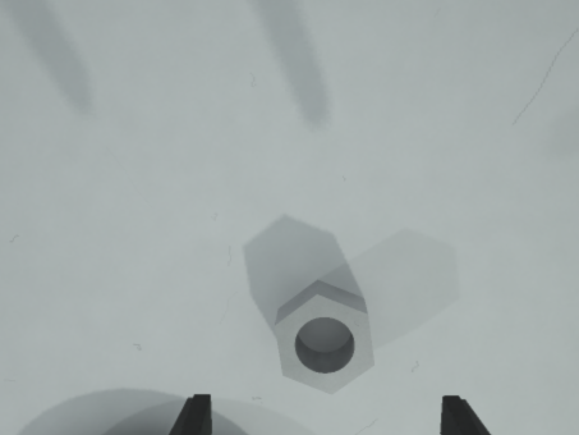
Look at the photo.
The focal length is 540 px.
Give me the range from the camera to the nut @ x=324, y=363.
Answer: roughly 23.2 cm
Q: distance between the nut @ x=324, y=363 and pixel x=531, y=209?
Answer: roughly 10.9 cm
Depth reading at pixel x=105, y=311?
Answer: roughly 24.6 cm
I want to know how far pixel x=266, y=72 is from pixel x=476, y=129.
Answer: roughly 8.9 cm
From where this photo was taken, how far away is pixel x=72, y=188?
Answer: roughly 23.6 cm
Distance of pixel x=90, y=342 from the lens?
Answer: roughly 24.9 cm
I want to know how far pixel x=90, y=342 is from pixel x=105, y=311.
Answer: roughly 1.7 cm
